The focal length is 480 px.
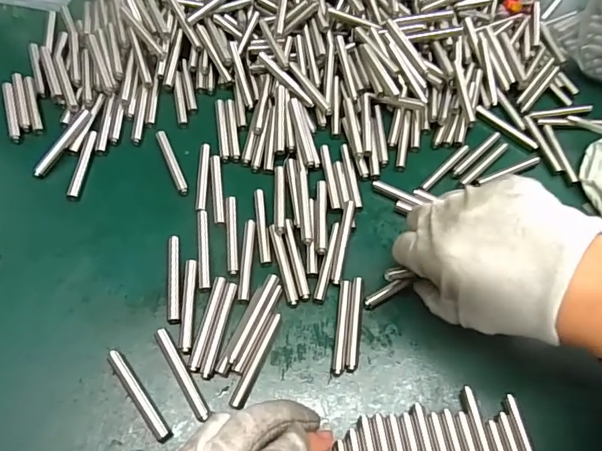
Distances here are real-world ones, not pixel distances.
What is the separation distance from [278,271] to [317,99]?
0.148 meters

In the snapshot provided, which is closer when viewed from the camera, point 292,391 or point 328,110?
point 292,391

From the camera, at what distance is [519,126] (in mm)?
384

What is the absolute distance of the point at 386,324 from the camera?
11.77 inches

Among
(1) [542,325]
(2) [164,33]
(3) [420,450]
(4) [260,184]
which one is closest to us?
(1) [542,325]

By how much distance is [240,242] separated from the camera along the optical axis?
32.2cm

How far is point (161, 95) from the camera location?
394 mm

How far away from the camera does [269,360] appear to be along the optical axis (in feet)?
0.943

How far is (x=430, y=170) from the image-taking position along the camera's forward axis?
0.359 m

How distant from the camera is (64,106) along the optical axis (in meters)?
0.377

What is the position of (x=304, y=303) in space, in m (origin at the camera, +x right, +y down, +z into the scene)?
(0.002, 0.050, 0.305)

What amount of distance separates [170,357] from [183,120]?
18.7 cm

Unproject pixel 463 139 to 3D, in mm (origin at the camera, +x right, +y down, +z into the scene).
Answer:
(128, -68, 372)

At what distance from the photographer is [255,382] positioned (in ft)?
0.921

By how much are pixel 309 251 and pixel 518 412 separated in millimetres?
156

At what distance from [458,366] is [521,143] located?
0.642ft

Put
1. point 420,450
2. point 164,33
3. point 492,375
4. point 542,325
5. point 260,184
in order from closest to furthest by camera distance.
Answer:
point 542,325, point 420,450, point 492,375, point 260,184, point 164,33

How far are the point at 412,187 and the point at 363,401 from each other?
156 millimetres

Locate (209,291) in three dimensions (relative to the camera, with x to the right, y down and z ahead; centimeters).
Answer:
(-5.7, 4.1, 30.3)

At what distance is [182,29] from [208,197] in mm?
162

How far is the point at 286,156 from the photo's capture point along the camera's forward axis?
36.1 cm

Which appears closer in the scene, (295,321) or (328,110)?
(295,321)

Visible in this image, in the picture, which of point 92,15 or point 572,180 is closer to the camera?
point 572,180
